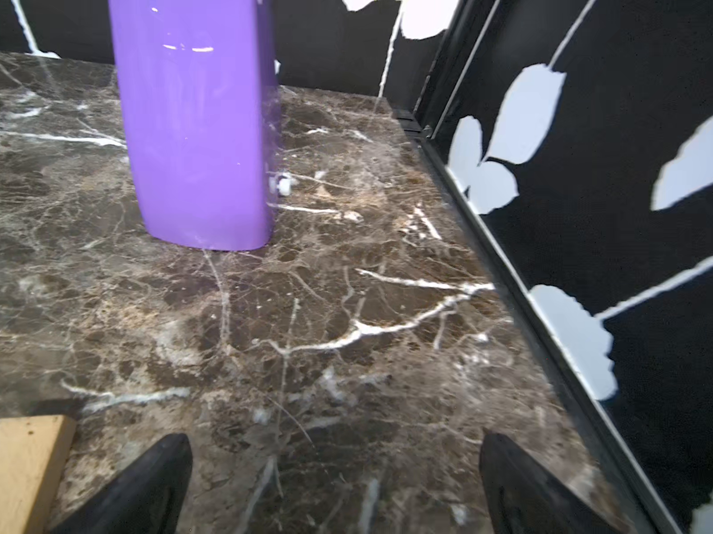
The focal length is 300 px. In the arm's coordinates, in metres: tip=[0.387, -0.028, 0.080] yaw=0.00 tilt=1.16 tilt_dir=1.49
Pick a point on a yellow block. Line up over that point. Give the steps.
Yellow block: pixel (6, 499)
Going straight down, the gripper lands at: (308, 478)
Gap right in the image ~ -0.118 m
Gap up in the image ~ -0.012 m
Image right, in the arm's axes = (cos(yaw), sin(yaw)) = (cos(0.00), sin(0.00)) = (1.000, 0.000)
Image up, in the arm's axes = (-sin(yaw), cos(yaw)) = (0.000, 1.000)
Move = gap right * image right + gap up * image up = -0.118 * (1.000, 0.000) + (-0.012) * (0.000, 1.000) = (-0.118, -0.012) m
New position = tip + move = (0.387, -0.028) + (-0.118, -0.012) = (0.269, -0.040) m
Length of the move = sqrt((-0.118)**2 + (-0.012)**2) = 0.119 m
Lined up before the move (within 0.02 m)? 0.119 >= 0.02, so no
